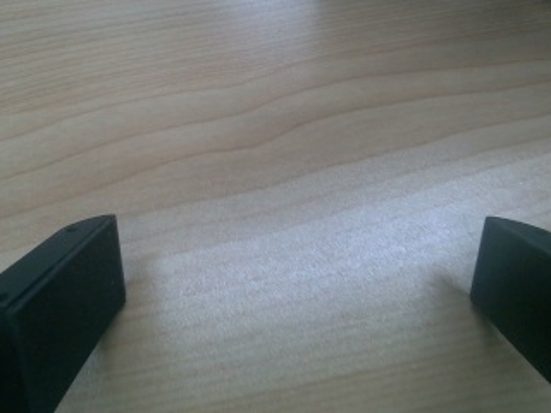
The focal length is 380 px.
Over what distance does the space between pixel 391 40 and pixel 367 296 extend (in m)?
0.128

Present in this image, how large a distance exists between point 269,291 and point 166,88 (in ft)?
0.338

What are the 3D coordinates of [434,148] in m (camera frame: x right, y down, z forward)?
(0.064, -0.023, 0.151)

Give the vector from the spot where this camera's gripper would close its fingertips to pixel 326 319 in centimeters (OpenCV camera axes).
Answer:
(1.0, 2.8, 0.6)

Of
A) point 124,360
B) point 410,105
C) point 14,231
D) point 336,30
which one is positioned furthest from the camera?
point 336,30

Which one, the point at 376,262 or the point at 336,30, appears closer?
the point at 376,262

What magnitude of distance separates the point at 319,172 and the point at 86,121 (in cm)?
10.1

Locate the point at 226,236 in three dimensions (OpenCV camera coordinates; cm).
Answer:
(-1.7, 1.1, 13.2)

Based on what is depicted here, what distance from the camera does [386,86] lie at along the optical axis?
0.551 ft

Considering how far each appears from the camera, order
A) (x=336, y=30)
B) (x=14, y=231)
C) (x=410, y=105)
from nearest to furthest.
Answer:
(x=14, y=231) → (x=410, y=105) → (x=336, y=30)

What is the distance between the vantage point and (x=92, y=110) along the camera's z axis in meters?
0.159

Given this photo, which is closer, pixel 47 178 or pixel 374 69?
pixel 47 178

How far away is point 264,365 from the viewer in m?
0.112

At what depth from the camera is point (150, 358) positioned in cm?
11.2

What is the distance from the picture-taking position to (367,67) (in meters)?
0.173

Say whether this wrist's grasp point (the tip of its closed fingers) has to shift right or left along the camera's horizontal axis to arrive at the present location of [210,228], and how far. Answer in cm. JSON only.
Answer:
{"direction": "left", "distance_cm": 3.0}

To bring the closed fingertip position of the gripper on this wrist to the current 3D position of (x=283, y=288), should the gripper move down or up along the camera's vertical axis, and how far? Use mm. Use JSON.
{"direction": "down", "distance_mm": 19}

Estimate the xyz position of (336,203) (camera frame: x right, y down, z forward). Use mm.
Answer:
(23, -1, 139)

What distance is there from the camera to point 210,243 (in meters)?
0.131

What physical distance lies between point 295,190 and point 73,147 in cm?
9.2

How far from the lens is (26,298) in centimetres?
6.0

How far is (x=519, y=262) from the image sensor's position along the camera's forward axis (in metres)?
0.082

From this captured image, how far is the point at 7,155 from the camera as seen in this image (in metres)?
0.147

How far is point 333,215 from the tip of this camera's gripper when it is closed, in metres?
0.028

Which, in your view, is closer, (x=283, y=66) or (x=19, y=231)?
(x=19, y=231)

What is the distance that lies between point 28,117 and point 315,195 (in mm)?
127

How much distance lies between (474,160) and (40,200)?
0.551ft
